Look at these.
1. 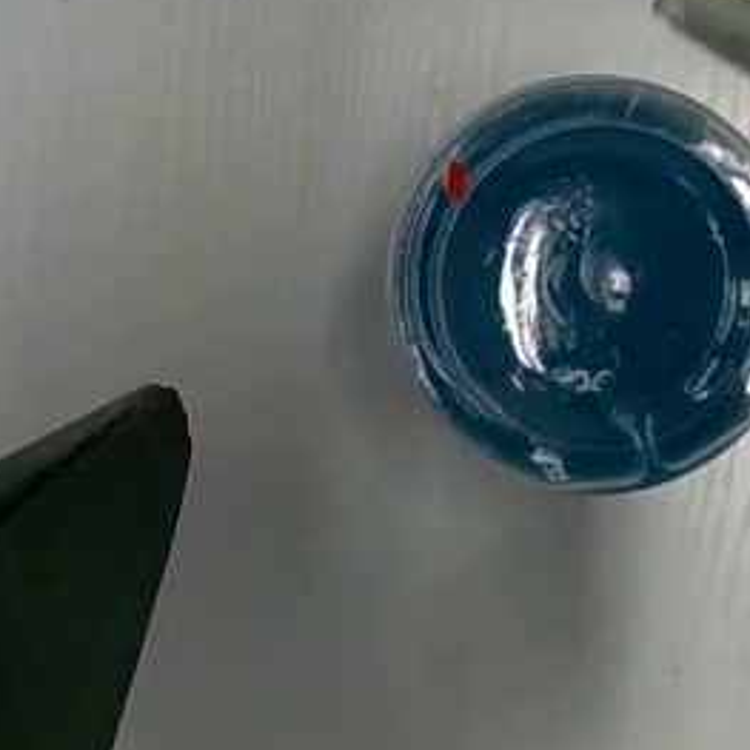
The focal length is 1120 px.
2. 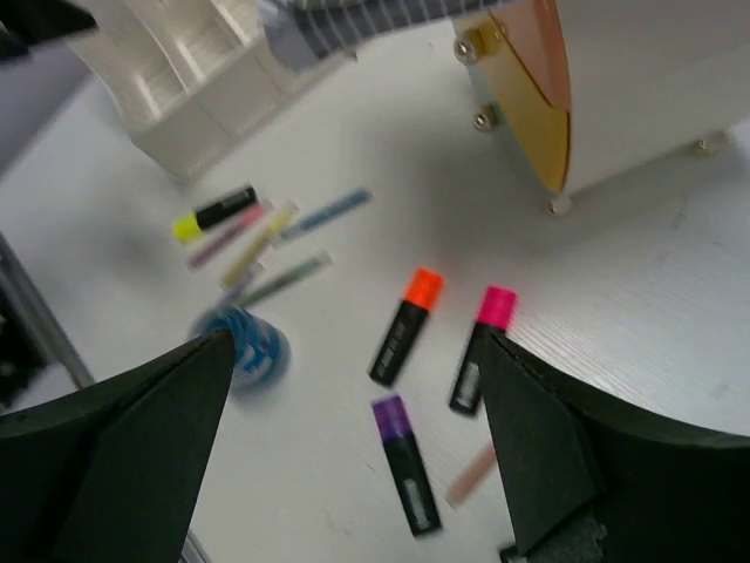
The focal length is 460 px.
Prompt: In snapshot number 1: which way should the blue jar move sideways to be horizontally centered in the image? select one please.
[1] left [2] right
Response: [1]

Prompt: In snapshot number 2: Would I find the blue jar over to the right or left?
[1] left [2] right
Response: [1]

